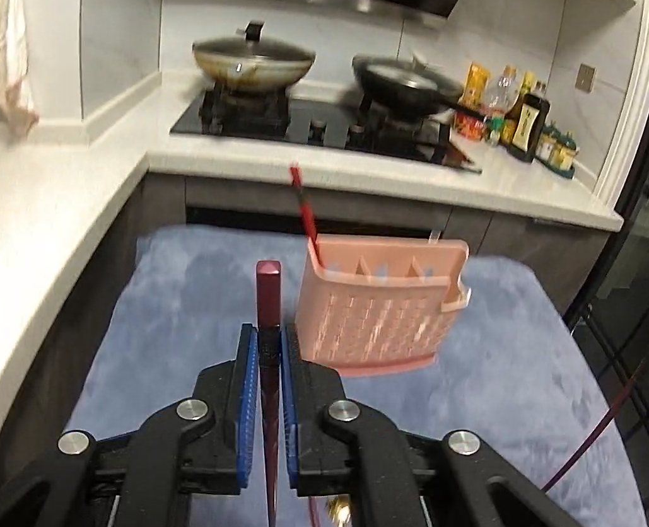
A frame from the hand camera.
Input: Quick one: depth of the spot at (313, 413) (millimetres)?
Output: 79 millimetres.
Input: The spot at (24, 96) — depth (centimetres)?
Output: 53.7 centimetres.
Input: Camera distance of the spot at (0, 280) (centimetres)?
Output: 34.2 centimetres.
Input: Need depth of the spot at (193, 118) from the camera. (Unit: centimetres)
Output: 85.2 centimetres.
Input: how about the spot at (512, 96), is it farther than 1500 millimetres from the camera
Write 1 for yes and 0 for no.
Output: 0
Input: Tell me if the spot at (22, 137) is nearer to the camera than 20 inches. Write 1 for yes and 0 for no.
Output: 0
